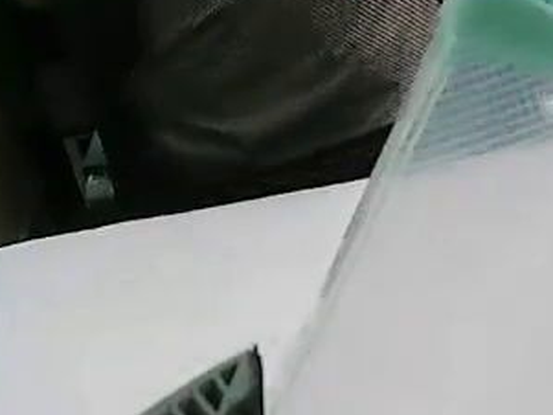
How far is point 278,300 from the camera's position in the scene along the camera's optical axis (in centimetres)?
46.9

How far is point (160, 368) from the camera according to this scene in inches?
17.59

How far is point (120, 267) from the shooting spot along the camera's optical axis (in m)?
0.539

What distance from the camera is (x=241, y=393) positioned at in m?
0.118

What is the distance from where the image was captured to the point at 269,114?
3.000 ft

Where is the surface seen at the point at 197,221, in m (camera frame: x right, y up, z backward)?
(-0.053, -0.009, -0.563)

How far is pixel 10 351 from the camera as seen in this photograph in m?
0.494

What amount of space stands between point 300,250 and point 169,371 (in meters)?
0.113

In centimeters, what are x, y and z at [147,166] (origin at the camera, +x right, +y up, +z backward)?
(-14.5, 4.7, -94.6)

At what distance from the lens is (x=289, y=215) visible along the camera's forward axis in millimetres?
539

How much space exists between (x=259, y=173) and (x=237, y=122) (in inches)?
2.68

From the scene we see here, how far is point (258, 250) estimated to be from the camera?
516 mm

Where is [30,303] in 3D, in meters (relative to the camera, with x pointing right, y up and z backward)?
(-0.154, -0.060, -0.529)

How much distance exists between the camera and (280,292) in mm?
475
